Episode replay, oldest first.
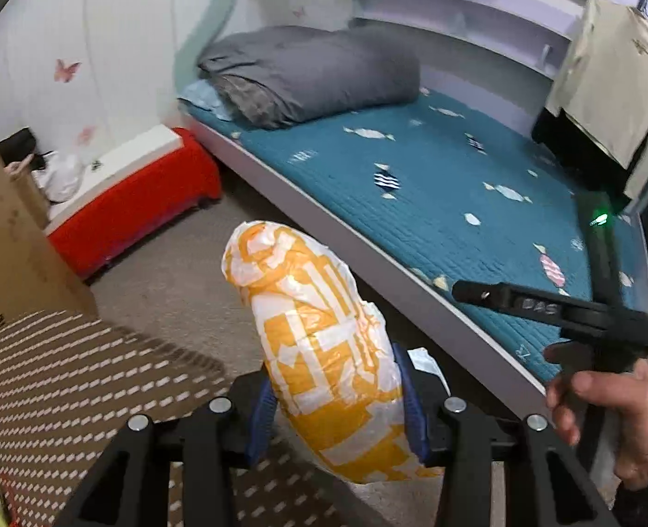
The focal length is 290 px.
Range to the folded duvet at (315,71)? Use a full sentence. Along the camera's viewing axis, the folded duvet at (315,71) is 83 centimeters out.
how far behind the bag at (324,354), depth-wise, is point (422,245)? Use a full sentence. The depth gap between the bag at (324,354) and the farther point (422,245) is 49 centimeters.
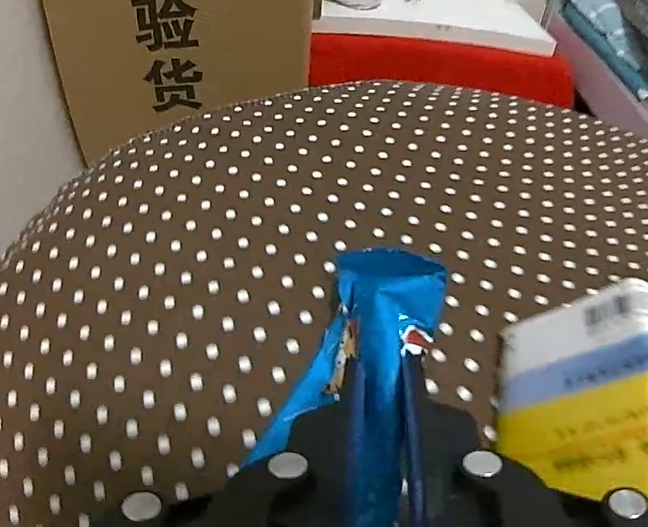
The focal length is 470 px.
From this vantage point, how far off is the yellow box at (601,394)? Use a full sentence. The camera sees the yellow box at (601,394) at a depth of 11 centimeters.
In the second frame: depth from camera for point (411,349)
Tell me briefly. The depth at point (411,349) is 12 centimeters.
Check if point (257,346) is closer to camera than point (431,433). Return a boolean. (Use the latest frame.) false
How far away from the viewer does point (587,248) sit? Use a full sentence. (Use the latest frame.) The estimated depth of point (587,248) from the camera is 19 centimeters.
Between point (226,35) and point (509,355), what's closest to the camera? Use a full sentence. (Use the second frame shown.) When point (226,35) and point (509,355) are compared by distance to the camera, the closer is point (509,355).
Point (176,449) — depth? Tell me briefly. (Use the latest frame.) Point (176,449) sits 13 centimeters from the camera.
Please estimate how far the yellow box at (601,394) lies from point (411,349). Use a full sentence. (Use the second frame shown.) Going straight from the yellow box at (601,394) to point (411,349) covers 6 centimeters.
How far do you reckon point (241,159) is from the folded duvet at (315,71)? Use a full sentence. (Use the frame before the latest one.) Going straight from point (241,159) to the folded duvet at (315,71) covers 40 centimeters.
